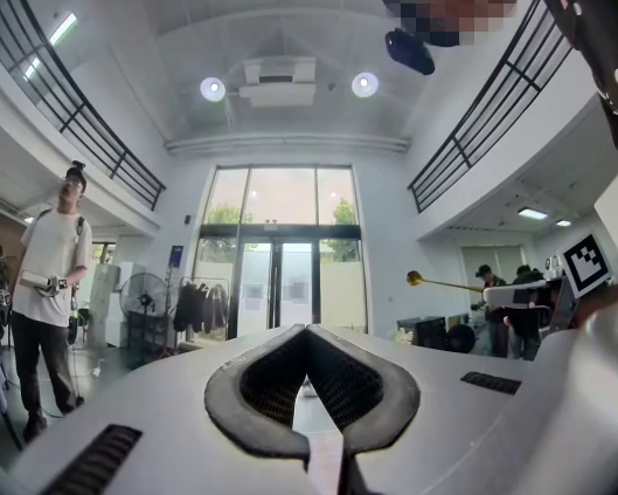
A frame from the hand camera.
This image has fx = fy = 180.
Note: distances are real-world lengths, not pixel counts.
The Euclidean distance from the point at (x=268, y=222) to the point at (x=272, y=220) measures 11 centimetres.
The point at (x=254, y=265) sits 334 centimetres from the camera.
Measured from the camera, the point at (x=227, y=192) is 381 centimetres away.
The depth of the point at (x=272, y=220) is 362 centimetres.
